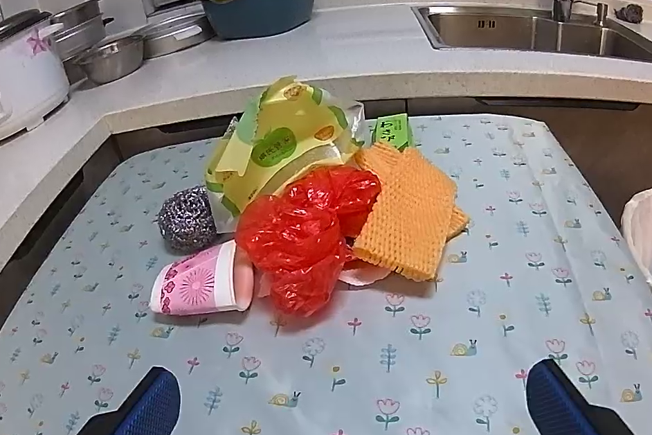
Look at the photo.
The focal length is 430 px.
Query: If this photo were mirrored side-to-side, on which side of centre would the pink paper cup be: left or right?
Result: right
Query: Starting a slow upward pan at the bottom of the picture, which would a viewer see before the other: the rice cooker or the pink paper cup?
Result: the pink paper cup
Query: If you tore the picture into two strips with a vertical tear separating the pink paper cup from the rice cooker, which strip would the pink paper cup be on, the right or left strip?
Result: right
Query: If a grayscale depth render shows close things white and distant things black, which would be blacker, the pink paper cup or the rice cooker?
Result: the rice cooker
